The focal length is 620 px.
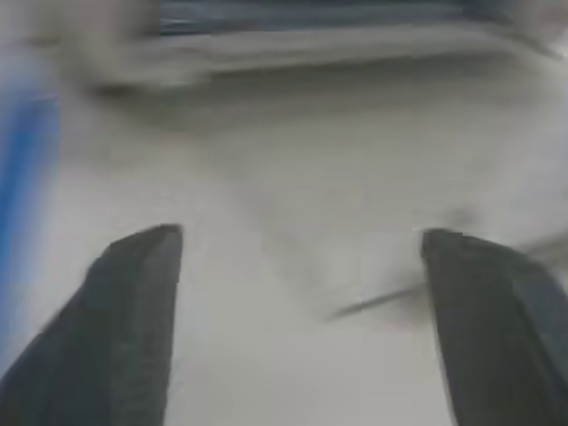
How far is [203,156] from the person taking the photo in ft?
0.853

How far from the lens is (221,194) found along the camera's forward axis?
0.245 m

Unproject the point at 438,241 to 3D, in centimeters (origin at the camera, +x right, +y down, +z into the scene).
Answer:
(2.5, 0.5, 10.1)

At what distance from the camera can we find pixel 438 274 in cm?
9.7

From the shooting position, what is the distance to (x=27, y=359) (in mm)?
68

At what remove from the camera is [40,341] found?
69 millimetres

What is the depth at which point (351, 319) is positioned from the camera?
20.9 cm

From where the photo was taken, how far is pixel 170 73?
0.864ft

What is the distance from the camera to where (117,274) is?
7.8 centimetres

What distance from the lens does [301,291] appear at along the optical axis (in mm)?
215
